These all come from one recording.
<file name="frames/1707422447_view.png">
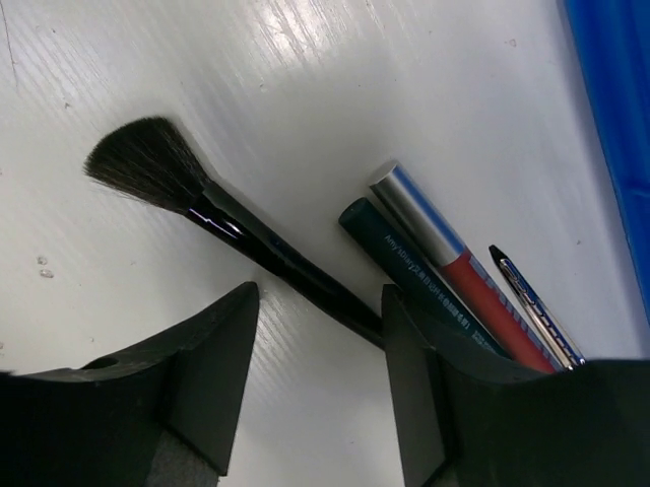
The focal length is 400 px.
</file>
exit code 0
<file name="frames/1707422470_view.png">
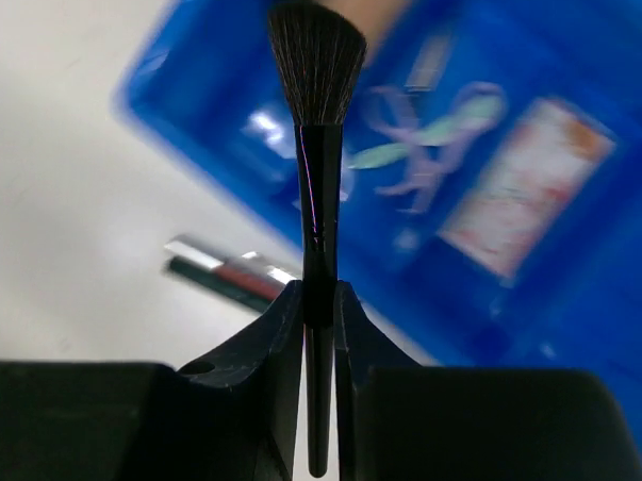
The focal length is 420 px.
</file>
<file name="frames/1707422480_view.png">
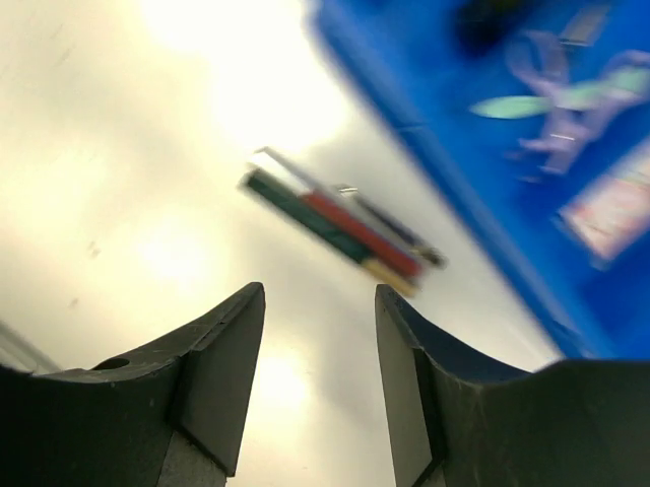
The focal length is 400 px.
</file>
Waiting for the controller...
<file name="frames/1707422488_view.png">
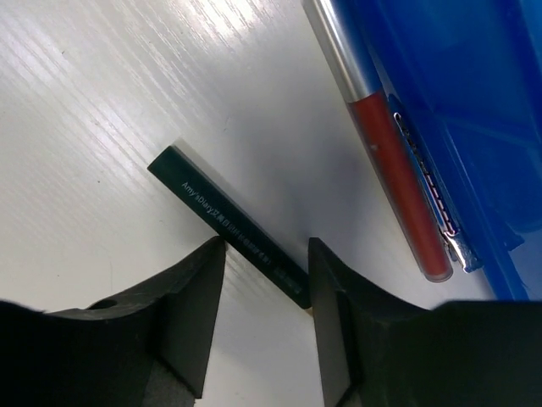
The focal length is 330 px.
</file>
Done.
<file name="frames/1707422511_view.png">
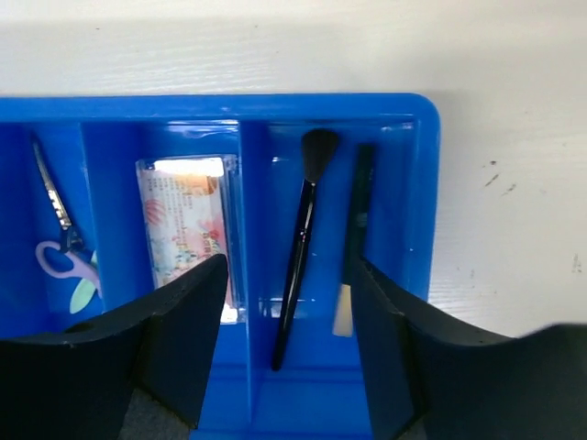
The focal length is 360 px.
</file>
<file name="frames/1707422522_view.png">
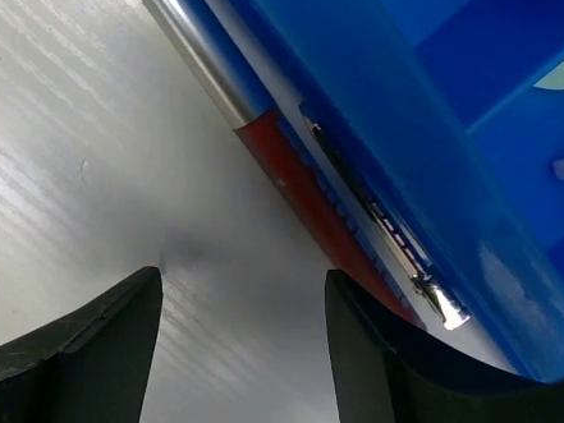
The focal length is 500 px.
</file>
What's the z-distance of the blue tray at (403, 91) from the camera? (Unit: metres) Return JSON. {"answer_m": 0.09}
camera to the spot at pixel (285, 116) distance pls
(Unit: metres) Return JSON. {"answer_m": 0.14}
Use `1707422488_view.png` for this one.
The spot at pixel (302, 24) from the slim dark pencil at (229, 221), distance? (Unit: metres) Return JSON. {"answer_m": 0.08}
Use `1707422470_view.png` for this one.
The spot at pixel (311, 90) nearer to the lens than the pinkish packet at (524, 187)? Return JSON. {"answer": true}
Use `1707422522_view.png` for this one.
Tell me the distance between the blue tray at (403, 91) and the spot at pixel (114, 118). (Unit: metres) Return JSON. {"answer_m": 0.08}
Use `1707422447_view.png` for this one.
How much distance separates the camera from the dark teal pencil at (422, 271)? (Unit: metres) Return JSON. {"answer_m": 0.14}
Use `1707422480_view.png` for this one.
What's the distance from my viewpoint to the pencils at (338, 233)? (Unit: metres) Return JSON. {"answer_m": 0.25}
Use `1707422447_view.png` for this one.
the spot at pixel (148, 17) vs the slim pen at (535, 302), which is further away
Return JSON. {"answer": "slim pen at (535, 302)"}
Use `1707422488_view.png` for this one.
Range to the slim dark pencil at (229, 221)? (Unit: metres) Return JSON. {"answer_m": 0.14}
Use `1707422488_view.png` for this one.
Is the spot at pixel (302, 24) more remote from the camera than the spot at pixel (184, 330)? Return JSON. {"answer": true}
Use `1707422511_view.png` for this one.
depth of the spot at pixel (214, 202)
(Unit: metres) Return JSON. {"answer_m": 0.23}
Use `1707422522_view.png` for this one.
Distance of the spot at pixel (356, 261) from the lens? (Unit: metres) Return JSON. {"answer_m": 0.16}
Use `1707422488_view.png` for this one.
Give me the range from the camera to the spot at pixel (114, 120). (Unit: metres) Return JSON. {"answer_m": 0.13}
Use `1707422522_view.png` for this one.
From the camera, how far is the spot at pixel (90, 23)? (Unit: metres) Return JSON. {"answer_m": 0.13}
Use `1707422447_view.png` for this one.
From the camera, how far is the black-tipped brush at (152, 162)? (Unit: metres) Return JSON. {"answer_m": 0.12}
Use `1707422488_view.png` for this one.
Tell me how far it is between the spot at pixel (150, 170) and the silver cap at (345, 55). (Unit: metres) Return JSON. {"answer_m": 0.08}
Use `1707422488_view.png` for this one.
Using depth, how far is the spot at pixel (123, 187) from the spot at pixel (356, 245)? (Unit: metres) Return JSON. {"answer_m": 0.11}
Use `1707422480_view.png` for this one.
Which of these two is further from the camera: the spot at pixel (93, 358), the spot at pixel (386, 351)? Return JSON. {"answer": "spot at pixel (93, 358)"}
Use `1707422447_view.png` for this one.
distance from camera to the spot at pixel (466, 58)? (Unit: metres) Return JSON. {"answer_m": 0.13}
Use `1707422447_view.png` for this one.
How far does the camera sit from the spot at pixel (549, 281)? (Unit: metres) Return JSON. {"answer_m": 0.16}
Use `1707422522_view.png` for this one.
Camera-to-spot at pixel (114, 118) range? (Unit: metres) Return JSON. {"answer_m": 0.14}
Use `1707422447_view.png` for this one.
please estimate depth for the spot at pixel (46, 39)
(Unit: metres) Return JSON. {"answer_m": 0.12}
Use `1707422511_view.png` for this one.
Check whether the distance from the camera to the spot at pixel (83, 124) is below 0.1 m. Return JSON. {"answer": false}
